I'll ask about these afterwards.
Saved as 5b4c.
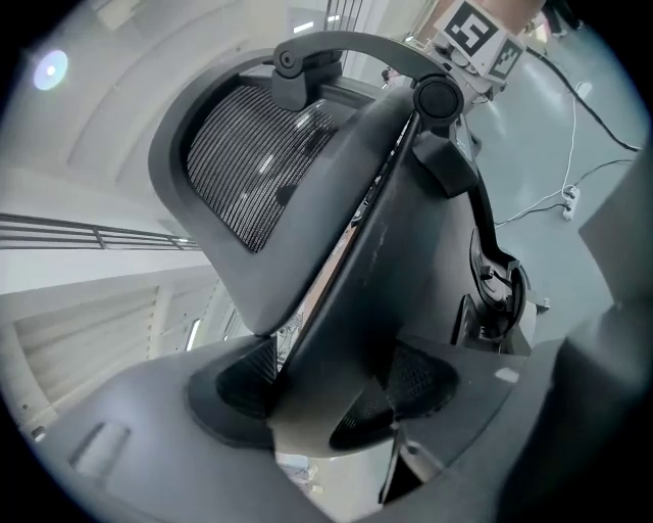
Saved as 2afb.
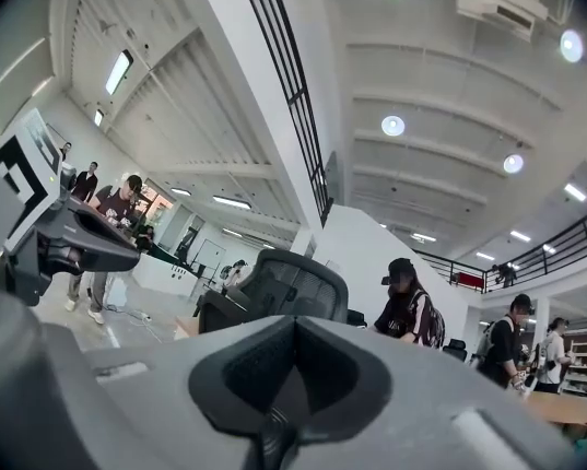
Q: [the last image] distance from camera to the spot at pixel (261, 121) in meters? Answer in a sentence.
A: From the look of it, the spot at pixel (261, 121) is 1.27 m from the camera.
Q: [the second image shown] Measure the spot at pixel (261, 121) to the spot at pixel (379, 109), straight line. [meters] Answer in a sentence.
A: The straight-line distance between the spot at pixel (261, 121) and the spot at pixel (379, 109) is 4.15 m.
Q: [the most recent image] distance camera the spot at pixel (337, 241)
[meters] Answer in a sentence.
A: The camera is separated from the spot at pixel (337, 241) by 3.83 m.
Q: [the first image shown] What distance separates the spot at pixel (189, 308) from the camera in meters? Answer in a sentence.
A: The estimated depth of the spot at pixel (189, 308) from the camera is 2.25 m.
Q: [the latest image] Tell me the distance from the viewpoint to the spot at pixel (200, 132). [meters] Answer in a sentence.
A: The distance from the camera to the spot at pixel (200, 132) is 1.95 m.
